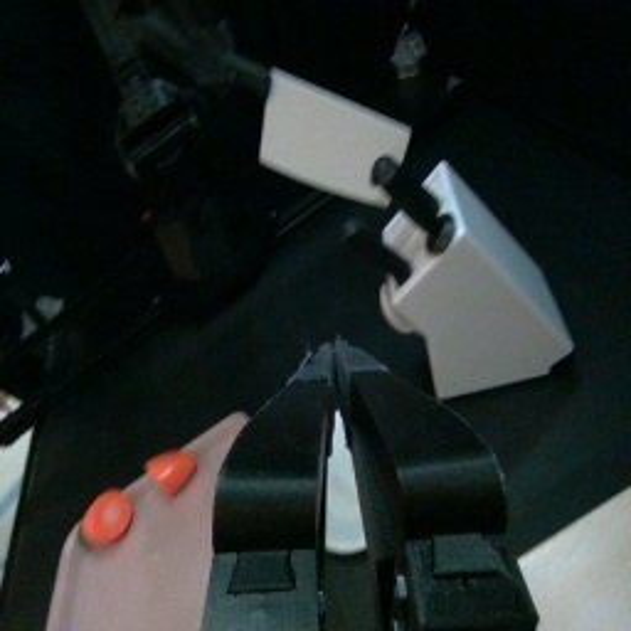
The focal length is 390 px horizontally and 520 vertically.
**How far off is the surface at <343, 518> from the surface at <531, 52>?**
18.1 inches

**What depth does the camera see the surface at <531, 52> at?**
18.3 inches

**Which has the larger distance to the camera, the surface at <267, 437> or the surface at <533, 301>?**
The surface at <533, 301>

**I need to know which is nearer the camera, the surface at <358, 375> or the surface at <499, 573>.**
The surface at <499, 573>

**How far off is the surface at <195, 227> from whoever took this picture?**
20.0 inches

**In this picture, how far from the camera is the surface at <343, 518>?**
12.0 inches

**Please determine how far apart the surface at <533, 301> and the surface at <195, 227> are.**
15.6 inches

